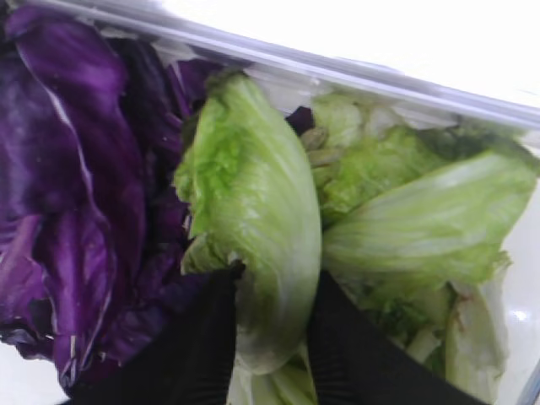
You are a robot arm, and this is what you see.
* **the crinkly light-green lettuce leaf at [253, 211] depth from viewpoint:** 4.1 inches.
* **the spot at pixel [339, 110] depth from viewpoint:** 4.9 inches.
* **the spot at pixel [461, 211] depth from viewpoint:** 4.0 inches.
